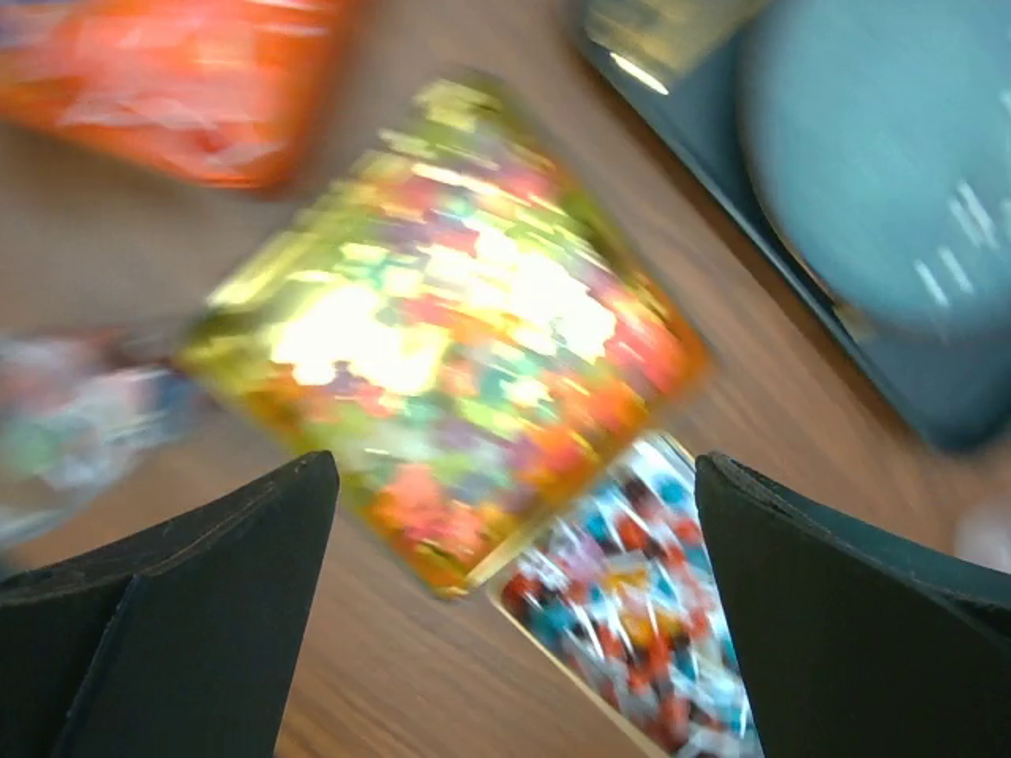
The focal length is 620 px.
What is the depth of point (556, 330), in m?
0.31
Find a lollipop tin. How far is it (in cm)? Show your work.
Pixel: (451, 324)
Endpoints: (319, 202), (590, 479)
Size in pixels = sqrt((590 - 319)**2 + (479 - 202)**2) = 388 px
True size ~ 19.0 cm
Distance = focal length * true size / size in pixels = 620 * 19.0 / 388 = 30.4 cm
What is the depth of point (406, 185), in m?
0.29
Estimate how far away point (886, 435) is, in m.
0.36
